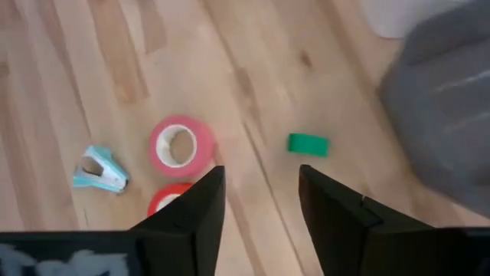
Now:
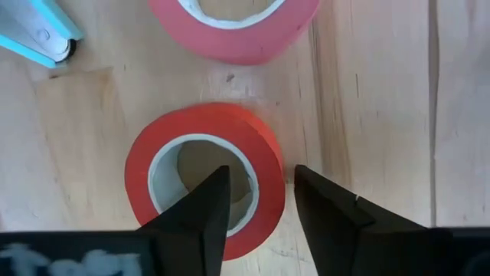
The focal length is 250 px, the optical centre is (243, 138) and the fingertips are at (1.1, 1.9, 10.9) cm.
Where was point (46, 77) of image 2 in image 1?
[115, 196]
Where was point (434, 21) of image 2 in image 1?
[257, 153]
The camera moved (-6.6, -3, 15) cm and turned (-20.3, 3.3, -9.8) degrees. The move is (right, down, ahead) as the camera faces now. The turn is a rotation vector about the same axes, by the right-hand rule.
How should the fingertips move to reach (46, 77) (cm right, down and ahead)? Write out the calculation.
Match in image 1: (115, 196)
Lens distortion: small
Corrected for the turn = (115, 196) rotated by (20.3, -3.3, 9.8) degrees = (96, 82)
Shift in x = 96 - 46 = 50 px
Pixels from centre = 96 - 243 = -147 px
Depth = (focal length * move right - pixels from centre * move ahead) / shift = (250 * (-6.6) - (-147) * 15) / 50 = (-1650 - (-2205)) / 50 = 555 / 50 = 11.1 cm
Right of the camera = (x - centre x) * depth / focal length = (46 - 243) * 11.1 / 250 = -8.7 cm
Down from the camera = (y - centre y) * depth / focal length = (77 - 138) * 11.1 / 250 = -2.7 cm
Offset = (right, down, depth) - fingertips = (-8.7, -2.7, 11.1) - (1.1, 1.9, 10.9) = (-9.8, -4.6, 0.2) cm
Between the fingers? no
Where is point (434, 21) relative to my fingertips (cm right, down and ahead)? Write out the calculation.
Match in image 1: (257, 153)
Lens distortion: small
Corrected for the turn = (257, 153) rotated by (20.3, -3.3, 9.8) degrees = (248, 64)
Shift in x = 248 - 434 = -186 px
Pixels from centre = 248 - 243 = 5 px
Depth = (focal length * move right - pixels from centre * move ahead) / shift = (250 * (-6.6) - 5 * 15) / (-186) = (-1650 - 75) / (-186) = -1725 / (-186) = 9.3 cm
Right of the camera: about 7.2 cm
Down from the camera: about -4.4 cm
Offset = (right, down, depth) - fingertips = (7.2, -4.4, 9.3) - (1.1, 1.9, 10.9) = (6.1, -6.3, -1.6) cm
Between the fingers? no
